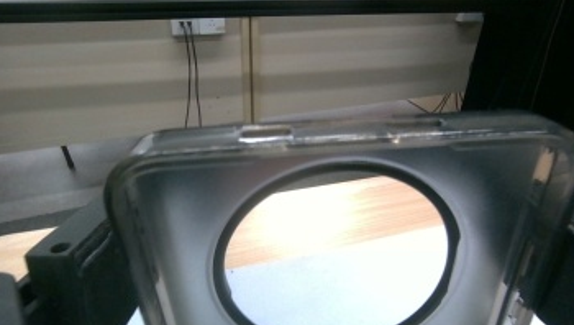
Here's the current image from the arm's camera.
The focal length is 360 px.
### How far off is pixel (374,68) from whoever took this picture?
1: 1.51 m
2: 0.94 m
1

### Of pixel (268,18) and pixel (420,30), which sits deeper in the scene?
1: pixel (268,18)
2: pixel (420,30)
2

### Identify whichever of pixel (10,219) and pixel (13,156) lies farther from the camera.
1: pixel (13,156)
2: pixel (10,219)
1

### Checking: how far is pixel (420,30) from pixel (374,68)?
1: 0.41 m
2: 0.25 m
2

